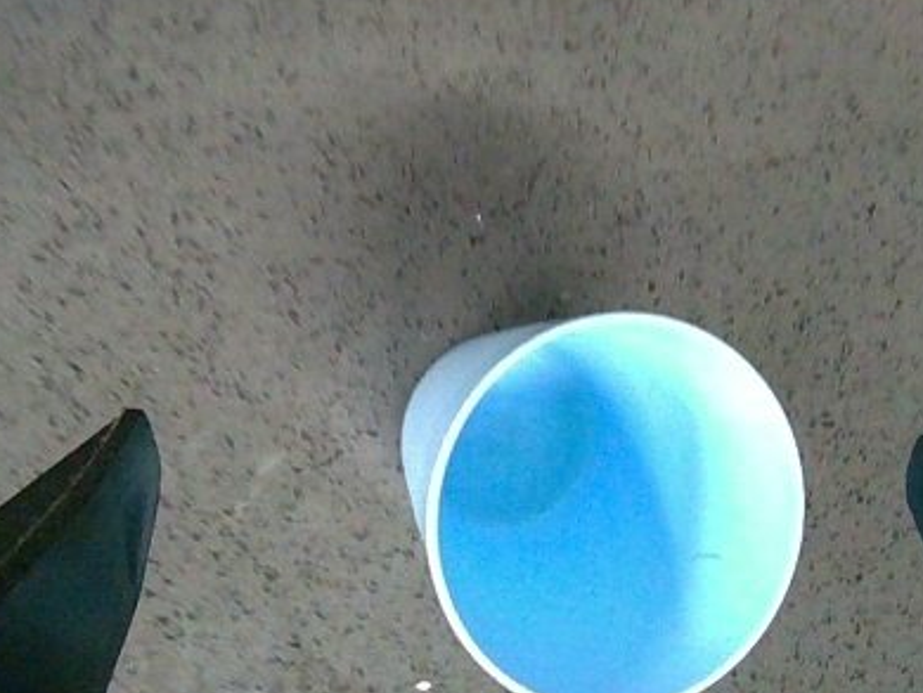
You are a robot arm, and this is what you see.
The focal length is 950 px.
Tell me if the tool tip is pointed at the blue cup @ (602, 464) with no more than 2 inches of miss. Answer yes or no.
no
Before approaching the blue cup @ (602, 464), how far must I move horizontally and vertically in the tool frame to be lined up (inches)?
right by 1.3 inches / down by 3.9 inches
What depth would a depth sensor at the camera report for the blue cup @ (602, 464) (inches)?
9.5 inches
